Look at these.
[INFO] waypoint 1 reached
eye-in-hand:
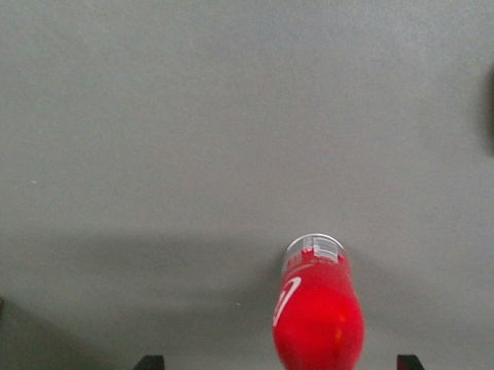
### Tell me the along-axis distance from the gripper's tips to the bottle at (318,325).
30mm

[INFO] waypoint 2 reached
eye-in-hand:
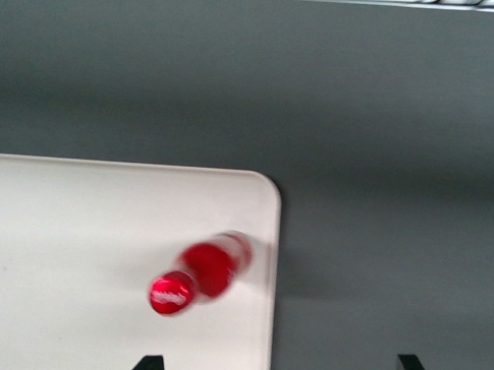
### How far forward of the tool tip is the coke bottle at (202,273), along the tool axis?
136mm

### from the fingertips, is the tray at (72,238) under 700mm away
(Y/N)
Y

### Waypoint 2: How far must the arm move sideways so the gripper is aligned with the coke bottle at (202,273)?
64mm left

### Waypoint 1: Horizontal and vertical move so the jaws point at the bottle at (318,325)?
18mm right / 4mm up

